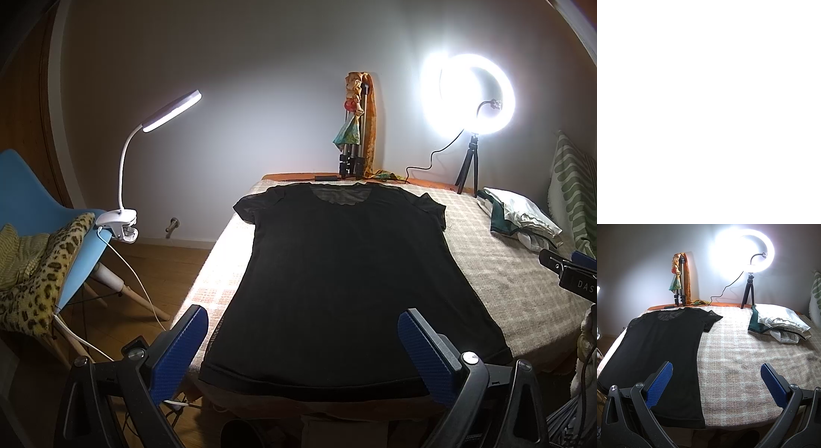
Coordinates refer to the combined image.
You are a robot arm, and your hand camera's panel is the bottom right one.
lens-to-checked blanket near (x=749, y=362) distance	11.3 inches.
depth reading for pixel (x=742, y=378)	9.7 inches.
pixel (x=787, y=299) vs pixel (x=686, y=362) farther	Pixel (x=787, y=299).
